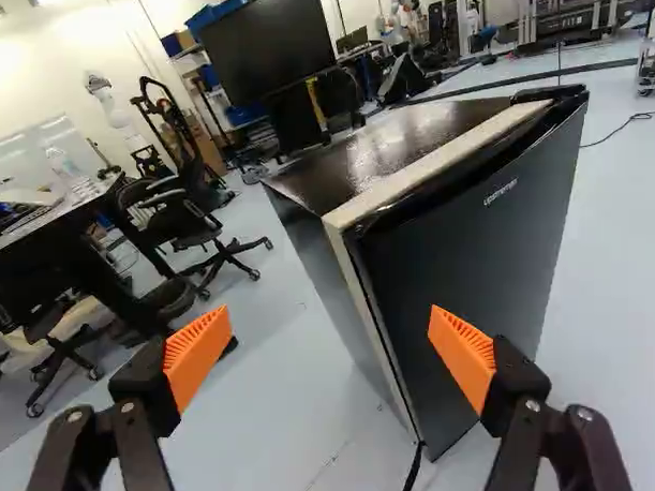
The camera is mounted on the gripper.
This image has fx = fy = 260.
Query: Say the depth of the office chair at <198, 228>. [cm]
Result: 153.1
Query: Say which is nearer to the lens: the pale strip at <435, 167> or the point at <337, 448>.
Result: pale strip at <435, 167>
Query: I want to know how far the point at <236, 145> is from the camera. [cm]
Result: 485.6
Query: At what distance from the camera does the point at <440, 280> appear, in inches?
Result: 14.7
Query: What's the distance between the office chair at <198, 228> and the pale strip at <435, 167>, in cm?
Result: 149.1
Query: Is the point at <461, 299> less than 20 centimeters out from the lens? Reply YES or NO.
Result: NO.
